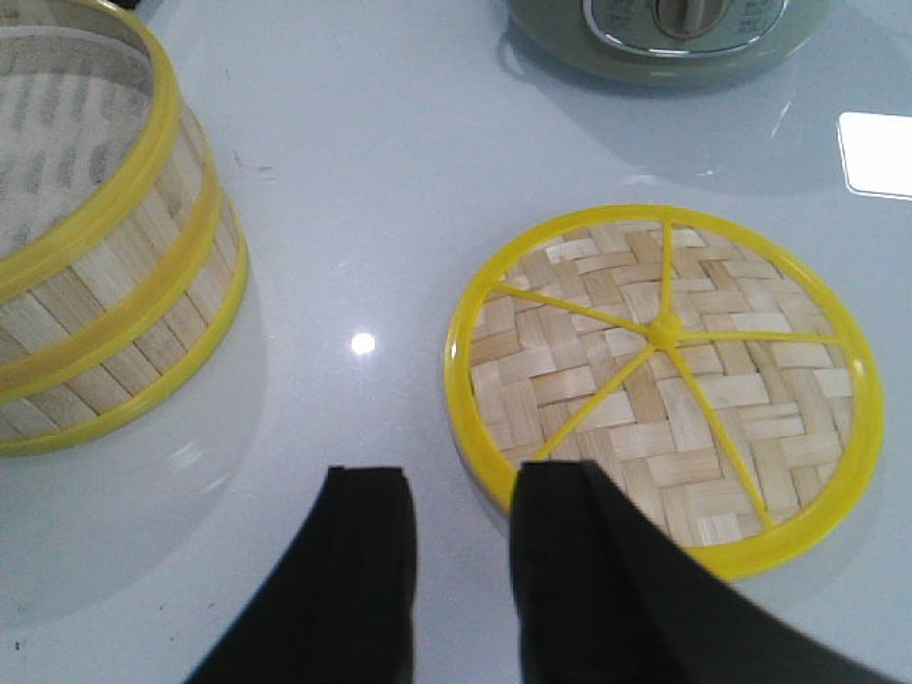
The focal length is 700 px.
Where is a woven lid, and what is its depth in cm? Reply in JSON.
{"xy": [653, 342], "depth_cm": 34.8}
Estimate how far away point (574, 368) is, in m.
0.350
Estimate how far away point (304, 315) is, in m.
0.412
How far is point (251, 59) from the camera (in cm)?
54.2
